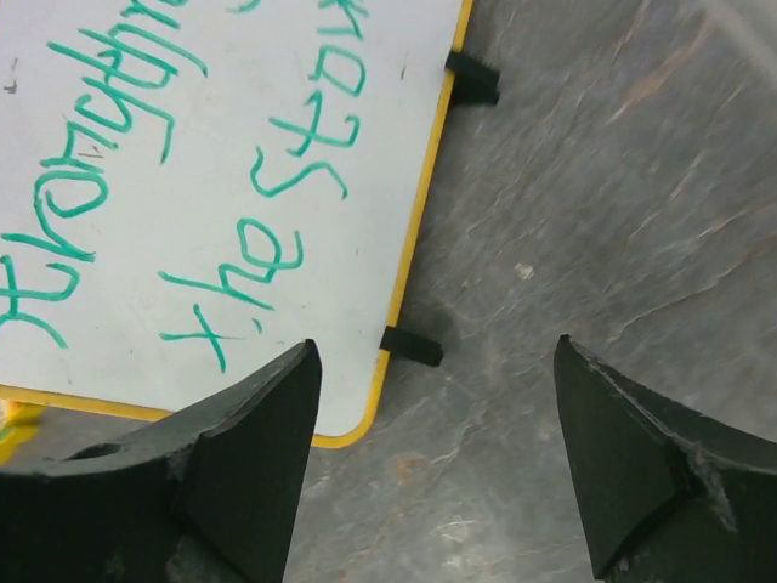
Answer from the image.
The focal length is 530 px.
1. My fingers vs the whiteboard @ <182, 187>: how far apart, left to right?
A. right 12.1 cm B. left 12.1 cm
B
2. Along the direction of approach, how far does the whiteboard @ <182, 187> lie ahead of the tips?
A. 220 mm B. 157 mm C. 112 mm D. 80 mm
C
